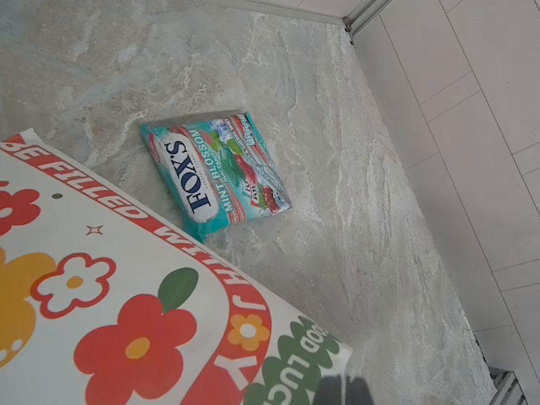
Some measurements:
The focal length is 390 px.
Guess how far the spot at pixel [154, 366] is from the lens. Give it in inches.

6.8 inches

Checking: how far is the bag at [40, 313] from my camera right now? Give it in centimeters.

19.1 centimeters

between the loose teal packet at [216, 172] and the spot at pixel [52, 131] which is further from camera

the loose teal packet at [216, 172]

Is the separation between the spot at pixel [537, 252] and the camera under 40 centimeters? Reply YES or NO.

NO

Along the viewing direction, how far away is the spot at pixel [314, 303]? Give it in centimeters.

50.6 centimeters

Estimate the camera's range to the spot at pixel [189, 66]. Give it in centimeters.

52.1 centimeters

